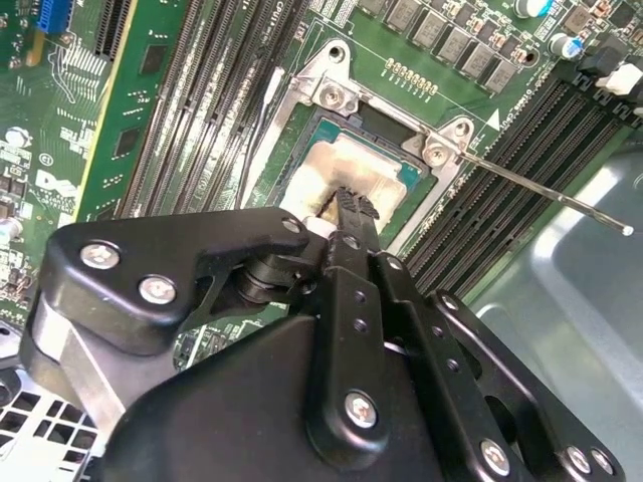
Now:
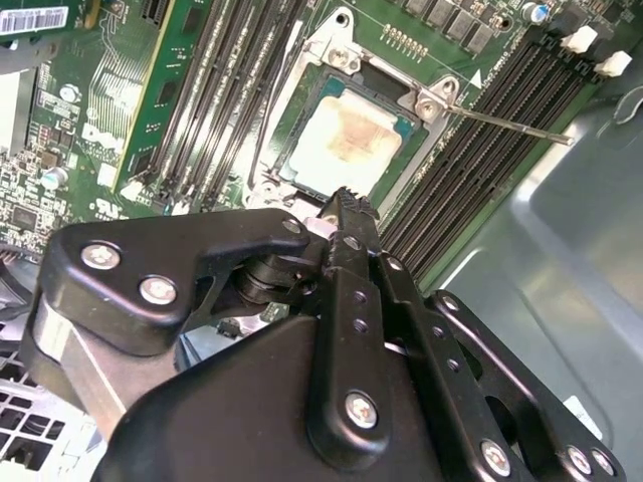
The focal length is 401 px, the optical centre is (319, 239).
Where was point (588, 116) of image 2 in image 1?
[622, 160]
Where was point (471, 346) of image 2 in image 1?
on the gripper
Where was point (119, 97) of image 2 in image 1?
[76, 142]
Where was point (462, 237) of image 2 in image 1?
[474, 290]
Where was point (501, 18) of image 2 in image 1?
[525, 51]
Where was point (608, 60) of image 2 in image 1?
out of view
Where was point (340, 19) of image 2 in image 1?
[333, 53]
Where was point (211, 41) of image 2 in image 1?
[181, 78]
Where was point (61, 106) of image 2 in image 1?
[9, 151]
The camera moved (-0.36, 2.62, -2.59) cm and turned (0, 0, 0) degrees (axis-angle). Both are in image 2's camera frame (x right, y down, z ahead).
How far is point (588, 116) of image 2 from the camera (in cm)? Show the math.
Same point in image 1: (622, 160)
Lens distortion: small
Corrected for the turn = (622, 160) rotated by (0, 0, 0) degrees = (622, 160)
Parallax in y = 160 − 116 = 44 px
Pixels from centre = 160 − 239 = -79 px
Depth = (focal length × move down − pixels from centre × move ahead) ÷ parallax = (401 × 2.62 − (-79) × (-2.59)) ÷ 44 = (1050.62 − 204.61) ÷ 44 = 846.01 ÷ 44 = 19.2 cm
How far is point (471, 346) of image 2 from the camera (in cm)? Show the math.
Same point in image 1: it moves with the camera, so can't triangulate
Depth by eye ≈ 10.6 cm
